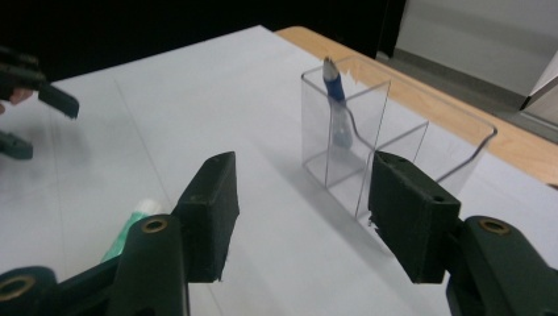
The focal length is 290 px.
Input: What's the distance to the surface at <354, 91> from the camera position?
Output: 26.1 centimeters
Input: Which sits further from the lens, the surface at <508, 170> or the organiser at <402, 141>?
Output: the surface at <508, 170>
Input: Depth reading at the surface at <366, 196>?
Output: 21.4 centimeters
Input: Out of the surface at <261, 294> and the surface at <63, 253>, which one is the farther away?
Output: the surface at <63, 253>
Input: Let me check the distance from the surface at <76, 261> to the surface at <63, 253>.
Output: 1.7 centimeters
